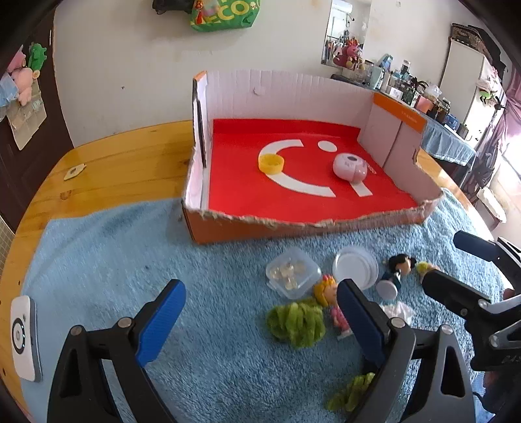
shallower of the blue towel and the blonde figurine at 330,303: The blonde figurine.
depth order the wooden table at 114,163 vs the dark-haired figurine at 397,270 - farther: The wooden table.
the open cardboard box depth value: 0.135 m.
